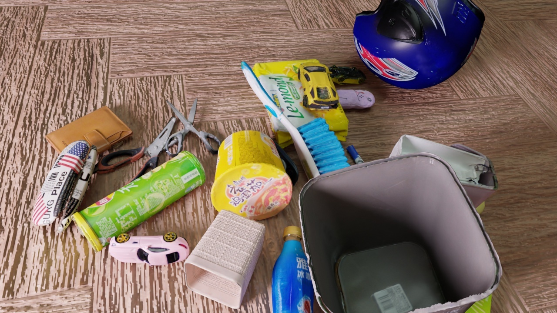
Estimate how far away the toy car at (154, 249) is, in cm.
62.3
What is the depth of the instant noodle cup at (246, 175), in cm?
70.0
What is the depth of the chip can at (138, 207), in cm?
67.6
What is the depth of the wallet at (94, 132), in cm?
78.1
